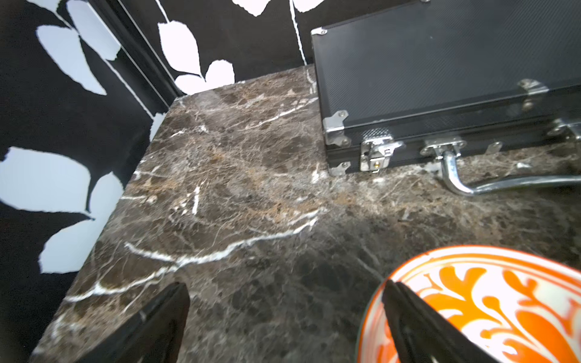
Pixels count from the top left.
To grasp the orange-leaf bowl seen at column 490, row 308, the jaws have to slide right.
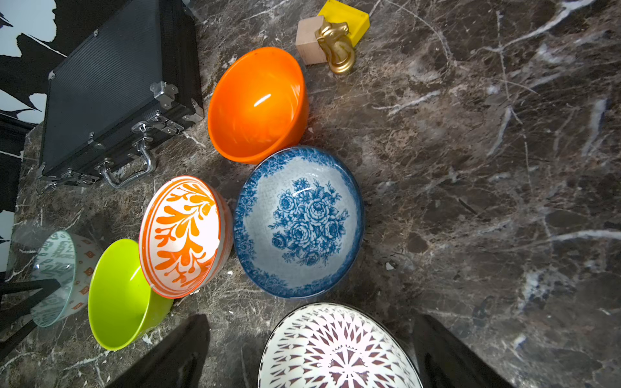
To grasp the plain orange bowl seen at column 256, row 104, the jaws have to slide left.
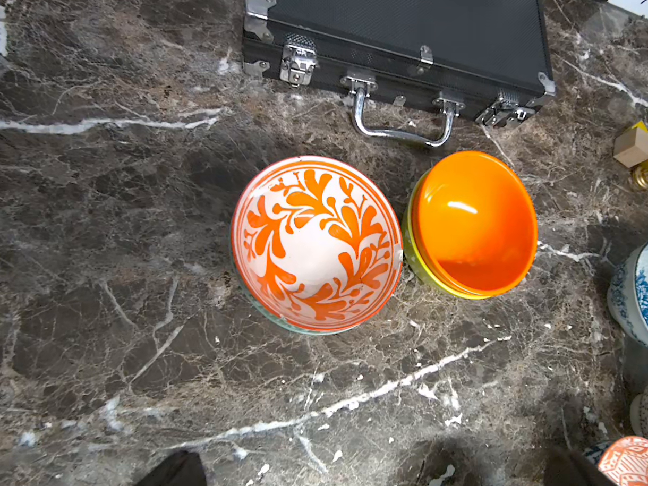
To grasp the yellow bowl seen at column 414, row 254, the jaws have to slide right.
